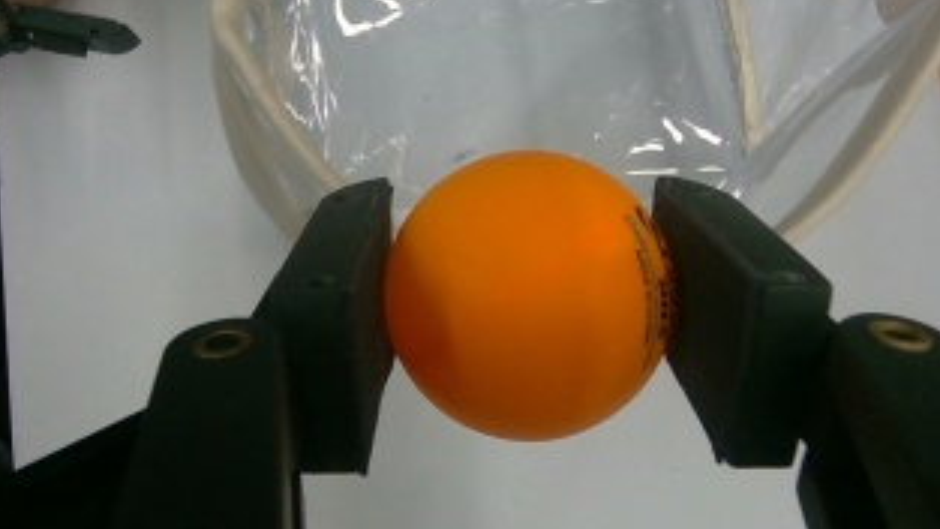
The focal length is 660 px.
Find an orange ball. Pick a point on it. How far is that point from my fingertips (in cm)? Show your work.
Where the fingertips would meet: at (528, 284), depth: about 11.2 cm
Orange ball: at (527, 278), depth: about 8.6 cm
Forward = object depth - fingertip depth = 8.6 - 11.2 = -2.6 cm
Right of the fingertips: about -0.2 cm
Down from the fingertips: about -0.2 cm
Straight-line distance = sqrt(forward^2 + right^2 + down^2) = sqrt((-2.6)^2 + (-0.2)^2 + (-0.2)^2) = 2.6 cm
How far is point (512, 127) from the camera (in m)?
0.34
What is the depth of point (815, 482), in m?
0.07
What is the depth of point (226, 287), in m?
0.33
